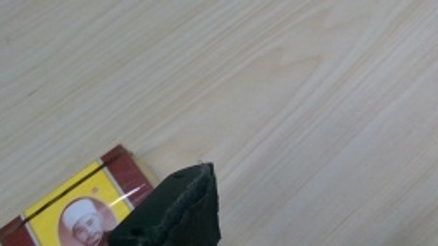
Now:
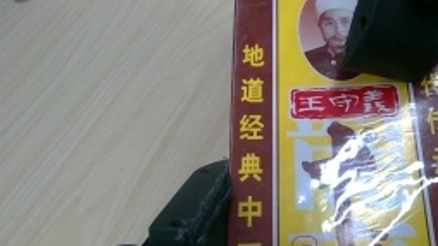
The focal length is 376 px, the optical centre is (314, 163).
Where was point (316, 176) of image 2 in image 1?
out of view
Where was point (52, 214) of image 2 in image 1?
[295, 16]
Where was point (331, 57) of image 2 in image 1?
moved
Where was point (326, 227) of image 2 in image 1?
out of view
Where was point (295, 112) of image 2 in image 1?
out of view
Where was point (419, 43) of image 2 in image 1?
moved
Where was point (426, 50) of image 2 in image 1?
moved
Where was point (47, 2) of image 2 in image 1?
out of view
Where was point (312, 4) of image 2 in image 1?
moved
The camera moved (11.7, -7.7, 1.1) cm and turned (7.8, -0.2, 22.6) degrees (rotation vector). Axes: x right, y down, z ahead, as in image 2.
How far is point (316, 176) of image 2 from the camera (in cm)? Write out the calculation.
Same point in image 1: out of view, so can't triangulate
Depth by eye ≈ 8.1 cm
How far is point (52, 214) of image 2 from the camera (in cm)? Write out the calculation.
Same point in image 1: (295, 16)
Lens distortion: small
Without the rotation = (295, 16) rotated by (-7.8, 0.2, -22.6) degrees = (254, 88)
Shift in x = 254 - 52 = 202 px
Pixels from centre = 254 - 314 = -60 px
Depth = (focal length × move right - pixels from centre × move ahead) / shift = (376 × 11.7 - (-60) × 1.1) / 202 = (4399.2 - (-66)) / 202 = 4465.2 / 202 = 22.1 cm
